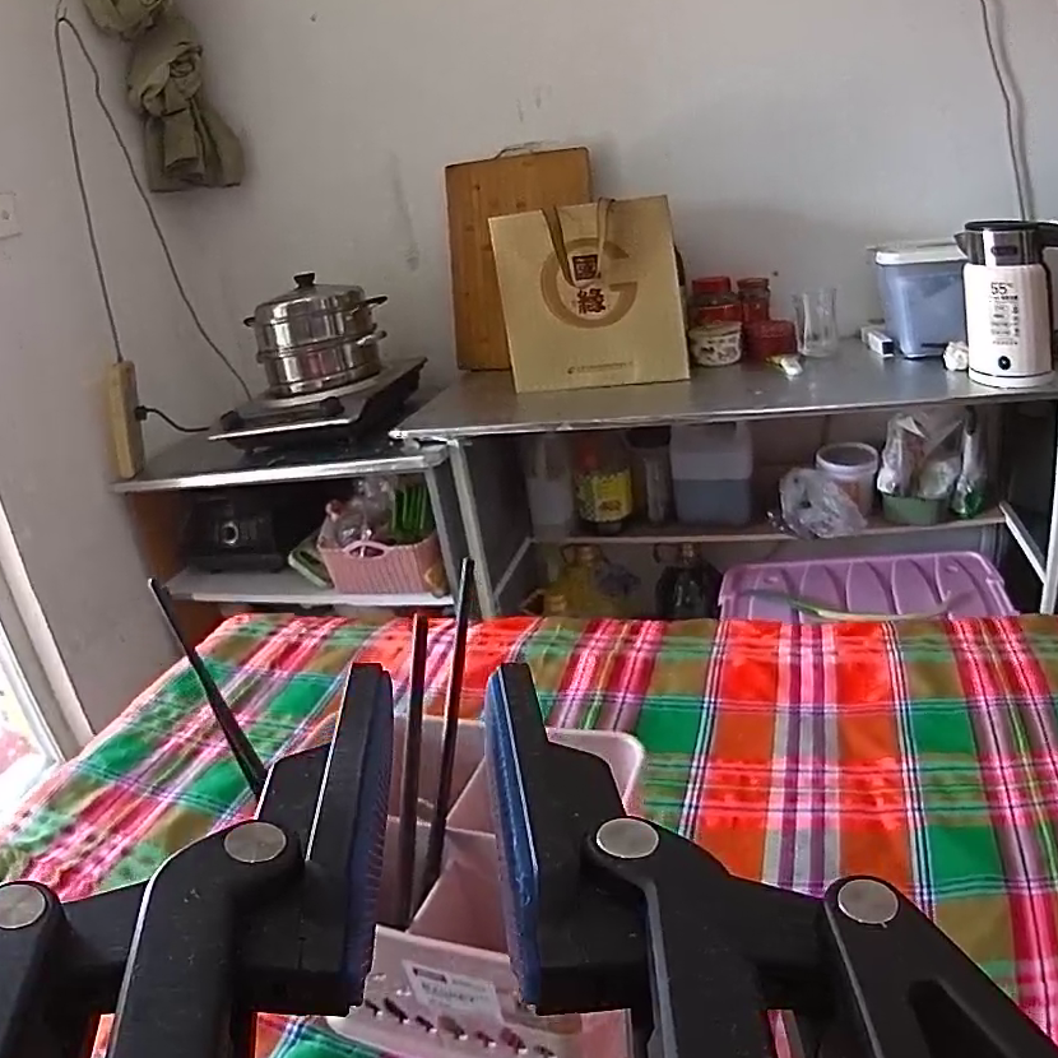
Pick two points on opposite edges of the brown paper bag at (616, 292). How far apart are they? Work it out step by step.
True span ~ 30.4 cm
Edge pixels: (504, 309), (678, 284)
Span in pixels = sqrt((678 - 504)**2 + (309 - 284)**2) = 176 px
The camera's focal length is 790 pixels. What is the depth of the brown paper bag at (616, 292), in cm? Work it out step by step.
Depth = focal length * true span / span in pixels = 790 * 30.4 / 176 = 136.5 cm
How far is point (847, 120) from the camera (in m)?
1.23
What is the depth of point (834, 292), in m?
1.35
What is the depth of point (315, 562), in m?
1.52
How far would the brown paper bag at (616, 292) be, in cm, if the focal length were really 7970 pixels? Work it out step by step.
Depth = focal length * true span / span in pixels = 7970 * 30.4 / 176 = 1376.6 cm
